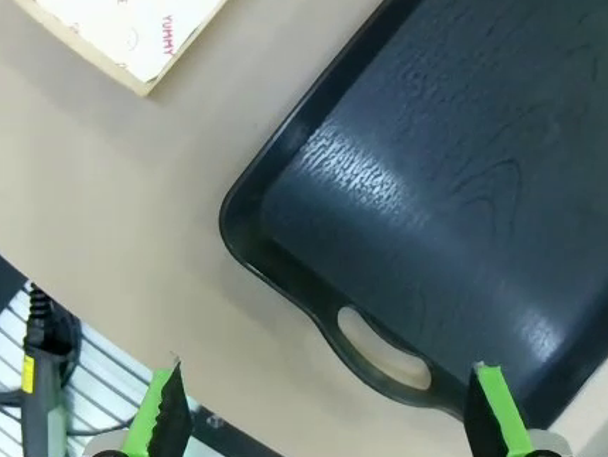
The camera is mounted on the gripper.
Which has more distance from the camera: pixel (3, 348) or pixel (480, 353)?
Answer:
Pixel (3, 348).
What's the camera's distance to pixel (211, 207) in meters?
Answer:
About 0.318 meters.
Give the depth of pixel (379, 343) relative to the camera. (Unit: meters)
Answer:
About 0.338 meters.
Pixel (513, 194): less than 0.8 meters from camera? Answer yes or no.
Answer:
Yes.
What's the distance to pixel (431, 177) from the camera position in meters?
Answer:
About 0.319 meters.
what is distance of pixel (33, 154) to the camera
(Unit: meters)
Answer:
About 0.304 meters.
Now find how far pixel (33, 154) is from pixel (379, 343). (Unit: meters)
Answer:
About 0.264 meters.
